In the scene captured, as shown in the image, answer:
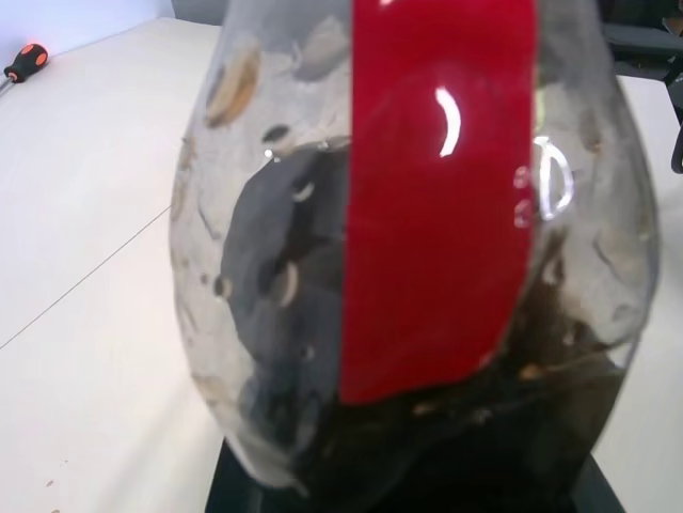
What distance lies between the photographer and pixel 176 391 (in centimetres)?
21.1

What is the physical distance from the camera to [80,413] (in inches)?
8.01

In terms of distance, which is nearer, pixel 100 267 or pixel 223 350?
pixel 223 350

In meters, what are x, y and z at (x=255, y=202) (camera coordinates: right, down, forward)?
(-0.026, -0.017, 0.129)

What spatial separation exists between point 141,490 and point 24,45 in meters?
0.68

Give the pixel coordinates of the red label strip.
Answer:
(438,192)

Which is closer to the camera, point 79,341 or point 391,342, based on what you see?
point 391,342

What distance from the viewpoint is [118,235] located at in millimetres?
302

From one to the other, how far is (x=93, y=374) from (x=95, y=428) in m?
0.03

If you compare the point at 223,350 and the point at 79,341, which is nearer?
the point at 223,350

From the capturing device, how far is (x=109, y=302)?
25.6 cm

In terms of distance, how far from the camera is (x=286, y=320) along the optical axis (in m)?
0.11

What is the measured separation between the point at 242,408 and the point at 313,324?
0.091ft

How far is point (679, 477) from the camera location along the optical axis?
17.3 centimetres

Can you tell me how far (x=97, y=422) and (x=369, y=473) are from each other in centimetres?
18.1

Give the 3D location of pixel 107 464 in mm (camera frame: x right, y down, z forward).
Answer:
(-104, 93, 186)

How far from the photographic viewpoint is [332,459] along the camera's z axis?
81mm

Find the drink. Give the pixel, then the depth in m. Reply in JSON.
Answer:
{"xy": [280, 322], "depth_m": 0.114}

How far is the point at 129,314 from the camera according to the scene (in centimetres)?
24.8
